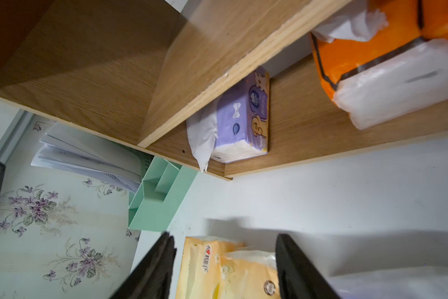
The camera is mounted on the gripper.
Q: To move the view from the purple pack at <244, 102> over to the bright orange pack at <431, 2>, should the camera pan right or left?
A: Right
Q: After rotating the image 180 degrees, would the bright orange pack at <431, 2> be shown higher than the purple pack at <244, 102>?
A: No
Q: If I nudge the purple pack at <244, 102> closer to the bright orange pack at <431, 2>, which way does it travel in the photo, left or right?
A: Right
